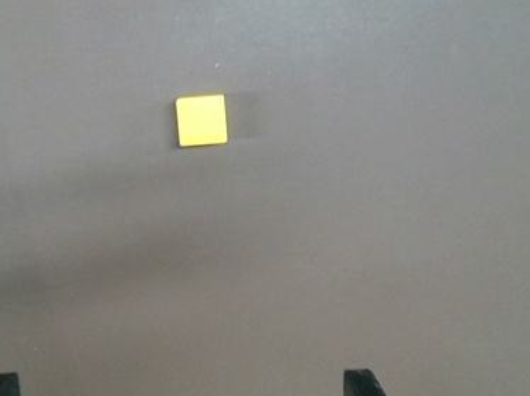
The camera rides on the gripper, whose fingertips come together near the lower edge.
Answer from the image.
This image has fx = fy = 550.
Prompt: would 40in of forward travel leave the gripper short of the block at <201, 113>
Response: Nope.

